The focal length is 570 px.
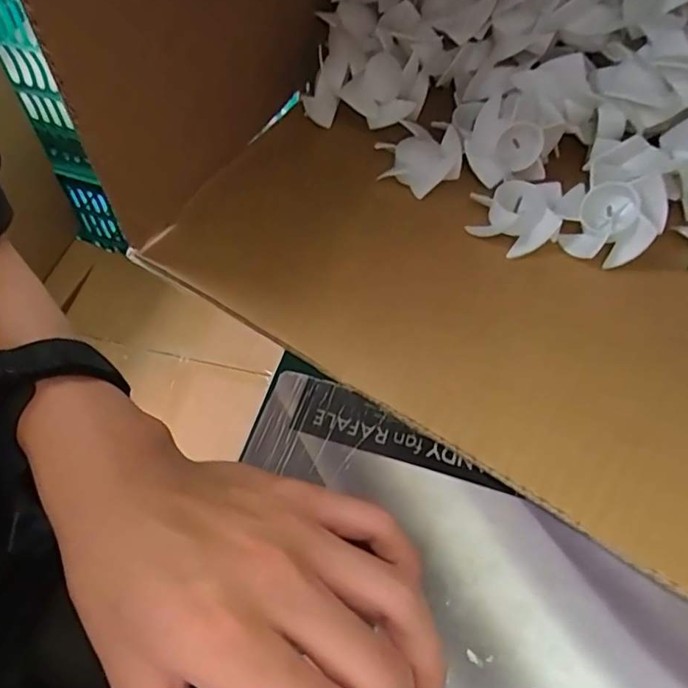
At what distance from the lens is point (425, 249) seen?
1.084ft

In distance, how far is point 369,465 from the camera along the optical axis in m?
0.241

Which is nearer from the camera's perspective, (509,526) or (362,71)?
(509,526)

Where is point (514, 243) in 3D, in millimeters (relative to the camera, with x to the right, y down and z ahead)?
(83, -49, 295)

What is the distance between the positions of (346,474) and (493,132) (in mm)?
193

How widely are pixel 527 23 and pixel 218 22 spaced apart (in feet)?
0.590

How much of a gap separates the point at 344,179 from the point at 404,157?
0.049 meters

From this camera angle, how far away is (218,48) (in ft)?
1.209

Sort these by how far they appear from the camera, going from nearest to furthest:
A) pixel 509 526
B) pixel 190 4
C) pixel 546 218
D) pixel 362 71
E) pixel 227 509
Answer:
pixel 227 509 → pixel 509 526 → pixel 546 218 → pixel 362 71 → pixel 190 4

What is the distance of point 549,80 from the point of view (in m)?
0.303

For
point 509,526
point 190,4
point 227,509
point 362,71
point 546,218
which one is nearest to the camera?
point 227,509

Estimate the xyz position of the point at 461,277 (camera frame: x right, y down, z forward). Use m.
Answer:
(0.063, -0.035, 0.318)

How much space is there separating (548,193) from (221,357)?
1.832 feet

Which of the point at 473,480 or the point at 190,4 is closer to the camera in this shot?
the point at 473,480

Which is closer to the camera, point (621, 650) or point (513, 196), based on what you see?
point (621, 650)

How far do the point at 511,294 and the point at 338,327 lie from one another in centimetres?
12.5

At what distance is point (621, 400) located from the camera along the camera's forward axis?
0.284m

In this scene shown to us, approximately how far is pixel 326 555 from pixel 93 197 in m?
0.854

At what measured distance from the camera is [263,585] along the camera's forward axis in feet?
0.552

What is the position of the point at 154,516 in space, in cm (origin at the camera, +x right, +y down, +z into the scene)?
(-6.4, 5.8, 18.4)

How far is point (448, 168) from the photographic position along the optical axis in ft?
1.009

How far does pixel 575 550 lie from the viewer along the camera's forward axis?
0.739ft

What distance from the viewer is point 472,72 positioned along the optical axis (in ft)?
1.121
